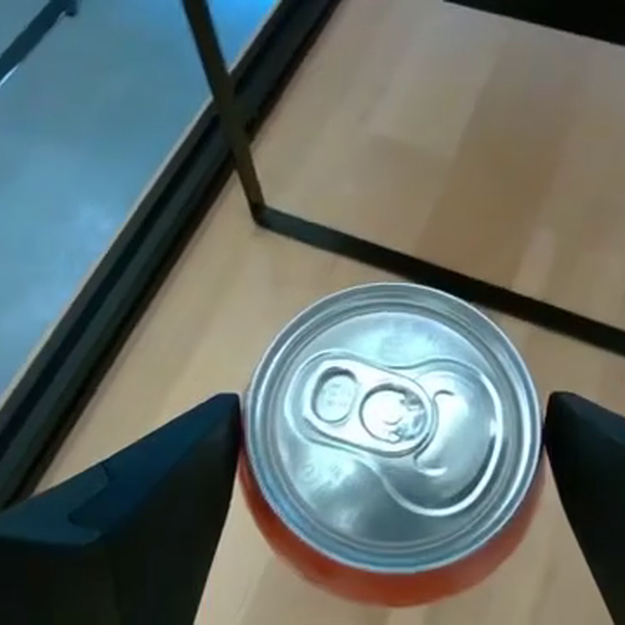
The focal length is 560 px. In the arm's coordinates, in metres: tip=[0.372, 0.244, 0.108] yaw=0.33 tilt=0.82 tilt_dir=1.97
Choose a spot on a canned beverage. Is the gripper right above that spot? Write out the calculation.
Canned beverage: at (391, 460)
Going straight down, the gripper lands at: (388, 416)
Error right in the picture ≈ 0.000 m
Error up in the picture ≈ -0.009 m
Picture right, in the arm's axes = (cos(yaw), sin(yaw)) = (cos(0.33), sin(0.33)) = (0.946, 0.324)
Picture up, in the arm's axes = (-sin(yaw), cos(yaw)) = (-0.324, 0.946)
Move = error right × picture right + error up × picture up = 0.000 × (0.946, 0.324) + (-0.009) × (-0.324, 0.946) = (0.003, -0.009) m
New position = tip + move = (0.372, 0.244) + (0.003, -0.009) = (0.375, 0.235) m
Length of the move = √(0.003² + (-0.009)²) = 0.009 m
Lined up (within 0.02 m)? 0.009 < 0.02, so yes
